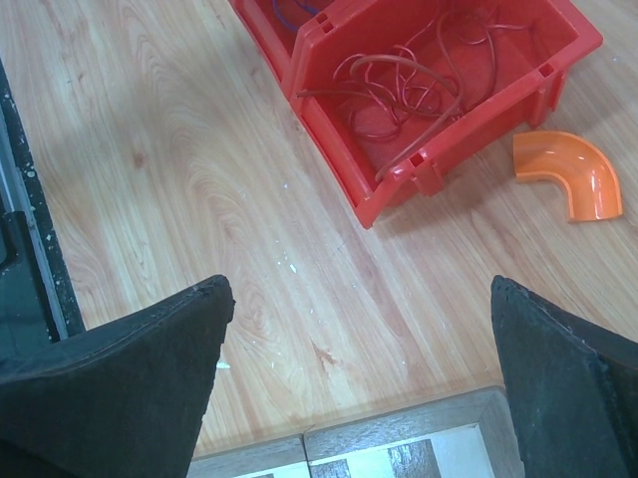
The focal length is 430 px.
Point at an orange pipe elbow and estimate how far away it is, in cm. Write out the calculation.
Position in the image: (573, 174)
Edges: (567, 132), (567, 219)
Size in pixels = 219 - 132 = 87 px
Real size ≈ 5.9 cm
Depth = focal length · real size / size in pixels = 430 · 5.9 / 87 = 29.2 cm
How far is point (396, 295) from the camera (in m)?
0.324
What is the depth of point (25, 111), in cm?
46.3
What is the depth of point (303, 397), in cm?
33.1
